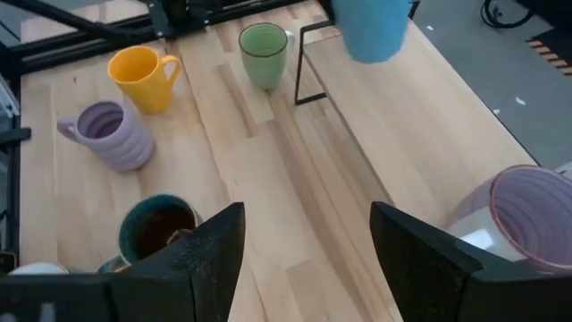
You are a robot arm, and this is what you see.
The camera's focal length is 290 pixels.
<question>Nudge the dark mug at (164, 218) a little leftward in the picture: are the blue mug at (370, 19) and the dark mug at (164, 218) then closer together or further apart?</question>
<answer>Further apart.</answer>
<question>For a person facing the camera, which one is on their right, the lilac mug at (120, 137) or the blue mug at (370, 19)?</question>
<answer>The lilac mug.</answer>
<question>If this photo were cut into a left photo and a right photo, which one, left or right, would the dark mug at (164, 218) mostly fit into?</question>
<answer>Left.</answer>
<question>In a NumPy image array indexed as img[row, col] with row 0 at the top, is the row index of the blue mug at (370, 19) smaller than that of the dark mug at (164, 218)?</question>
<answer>Yes.</answer>
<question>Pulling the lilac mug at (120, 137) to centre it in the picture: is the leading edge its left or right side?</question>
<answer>Right.</answer>
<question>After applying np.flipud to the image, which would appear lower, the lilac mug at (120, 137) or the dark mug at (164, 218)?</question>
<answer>The lilac mug.</answer>
